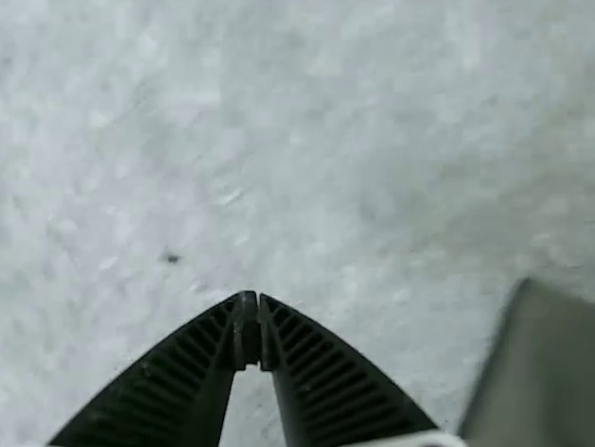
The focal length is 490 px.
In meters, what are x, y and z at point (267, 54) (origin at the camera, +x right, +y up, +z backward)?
(-0.011, 0.061, -0.178)

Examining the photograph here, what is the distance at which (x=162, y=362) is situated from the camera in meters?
0.099

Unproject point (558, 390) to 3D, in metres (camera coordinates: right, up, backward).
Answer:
(0.115, -0.073, -0.223)

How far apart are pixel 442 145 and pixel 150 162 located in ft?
0.365

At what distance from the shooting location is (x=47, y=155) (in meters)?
0.184

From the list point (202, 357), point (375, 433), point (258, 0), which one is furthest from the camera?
point (258, 0)

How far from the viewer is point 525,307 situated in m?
0.210

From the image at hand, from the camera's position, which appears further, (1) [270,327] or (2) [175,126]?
(2) [175,126]

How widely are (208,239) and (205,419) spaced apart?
10.8 centimetres

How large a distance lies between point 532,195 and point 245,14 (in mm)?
128

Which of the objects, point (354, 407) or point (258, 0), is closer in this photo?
point (354, 407)

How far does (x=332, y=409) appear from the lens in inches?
3.49

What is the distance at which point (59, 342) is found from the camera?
8.11 inches

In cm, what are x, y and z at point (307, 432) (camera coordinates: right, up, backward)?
(0.2, -3.5, -8.4)

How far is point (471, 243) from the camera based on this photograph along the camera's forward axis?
201 millimetres

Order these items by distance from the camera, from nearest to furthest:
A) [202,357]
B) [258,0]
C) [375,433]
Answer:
1. [375,433]
2. [202,357]
3. [258,0]

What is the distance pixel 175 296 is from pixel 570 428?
0.188 metres

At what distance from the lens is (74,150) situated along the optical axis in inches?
7.23

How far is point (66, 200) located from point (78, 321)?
0.052 meters

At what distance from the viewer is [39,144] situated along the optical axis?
182 mm

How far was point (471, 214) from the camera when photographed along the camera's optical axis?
0.197 meters
